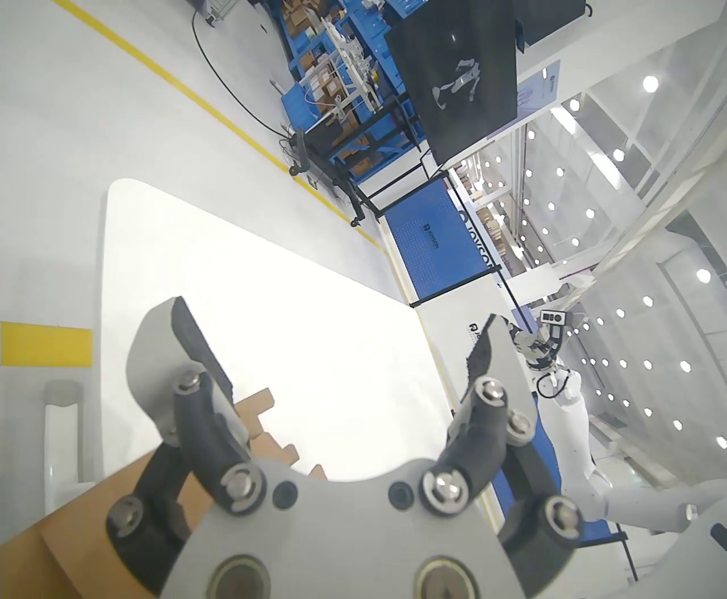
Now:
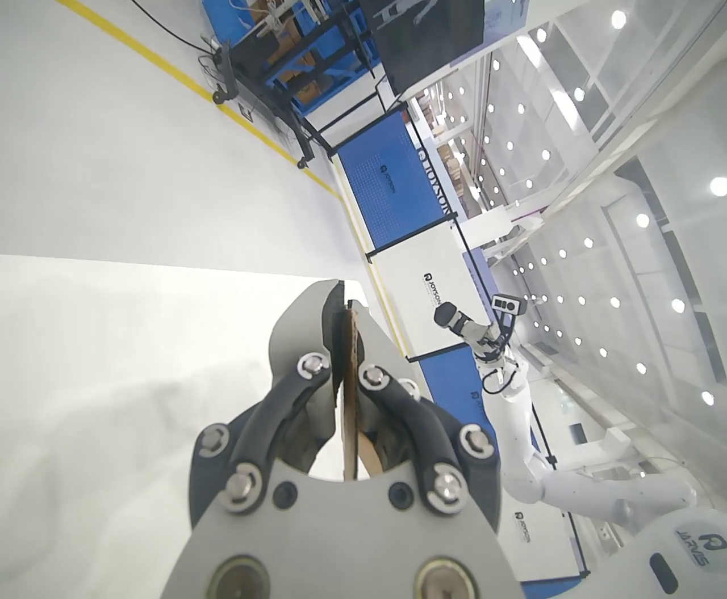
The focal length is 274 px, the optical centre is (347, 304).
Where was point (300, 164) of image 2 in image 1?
[353, 223]
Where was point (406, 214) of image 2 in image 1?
[450, 268]
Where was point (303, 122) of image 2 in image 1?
[356, 190]
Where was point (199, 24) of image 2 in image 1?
[279, 116]
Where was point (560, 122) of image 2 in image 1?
[602, 182]
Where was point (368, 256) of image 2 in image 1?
[412, 306]
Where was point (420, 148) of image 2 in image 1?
[462, 210]
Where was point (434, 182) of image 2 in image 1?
[476, 240]
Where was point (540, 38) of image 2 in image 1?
[574, 108]
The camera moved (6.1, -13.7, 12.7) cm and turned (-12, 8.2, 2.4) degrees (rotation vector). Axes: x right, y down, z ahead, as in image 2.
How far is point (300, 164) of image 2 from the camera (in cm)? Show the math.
In image 1: (353, 223)
Lens distortion: small
With the camera's turn undone = (353, 223) rotated by (12, -8.2, -2.4) degrees = (307, 155)
Disparity in y = 155 − 164 = -9 px, too small to triangulate
Depth ≈ 254.6 cm
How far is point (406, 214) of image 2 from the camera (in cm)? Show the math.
In image 1: (450, 268)
Lens distortion: small
With the camera's turn undone = (450, 268) rotated by (12, -8.2, -2.4) degrees = (408, 206)
Disparity in y = 206 − 214 = -8 px, too small to triangulate
Depth ≈ 339.1 cm
